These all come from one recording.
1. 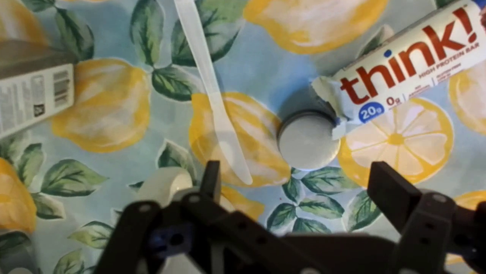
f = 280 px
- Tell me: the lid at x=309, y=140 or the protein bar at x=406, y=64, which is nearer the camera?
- The protein bar.
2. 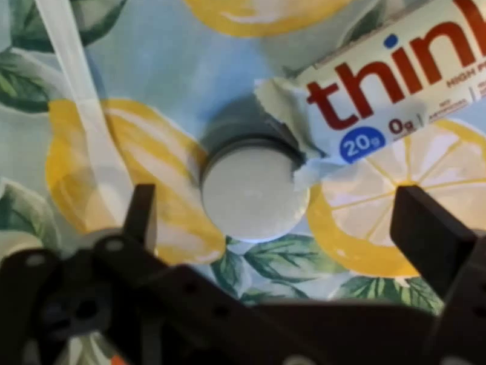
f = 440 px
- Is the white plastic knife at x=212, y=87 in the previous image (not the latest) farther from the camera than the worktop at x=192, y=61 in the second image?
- Yes.
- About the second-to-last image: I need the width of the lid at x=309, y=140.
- 1.5 inches.
